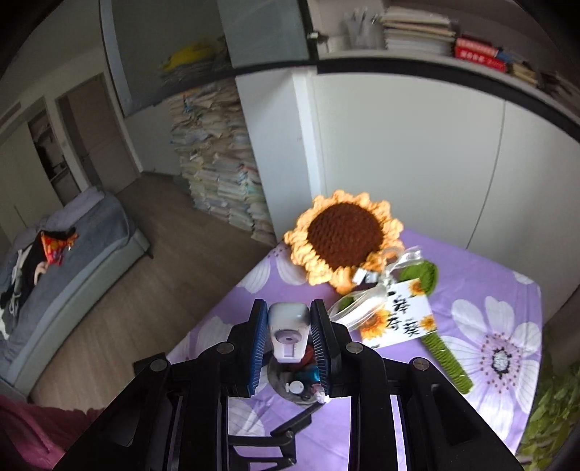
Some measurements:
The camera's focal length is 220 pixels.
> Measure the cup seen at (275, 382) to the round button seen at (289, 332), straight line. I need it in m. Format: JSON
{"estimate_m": 0.109}
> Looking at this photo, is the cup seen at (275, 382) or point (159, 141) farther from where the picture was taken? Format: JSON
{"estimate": "point (159, 141)"}
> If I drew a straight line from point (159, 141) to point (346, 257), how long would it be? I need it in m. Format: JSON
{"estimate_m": 2.652}
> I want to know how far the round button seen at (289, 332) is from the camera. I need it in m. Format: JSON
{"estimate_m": 0.116}
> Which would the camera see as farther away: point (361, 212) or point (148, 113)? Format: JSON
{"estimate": "point (148, 113)"}
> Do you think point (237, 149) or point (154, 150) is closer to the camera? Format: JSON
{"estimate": "point (237, 149)"}
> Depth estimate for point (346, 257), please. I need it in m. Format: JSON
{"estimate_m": 0.340}
